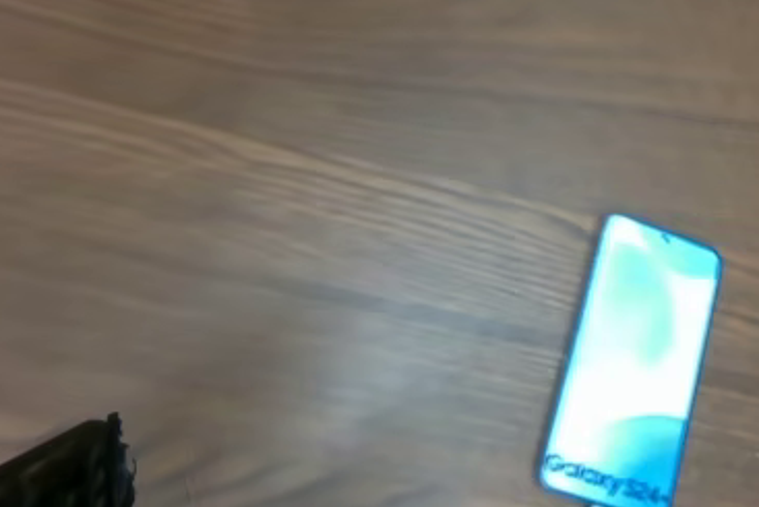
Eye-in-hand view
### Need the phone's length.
approx. 15.4 centimetres

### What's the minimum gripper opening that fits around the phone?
approx. 7.3 centimetres

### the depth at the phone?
approx. 35.6 centimetres

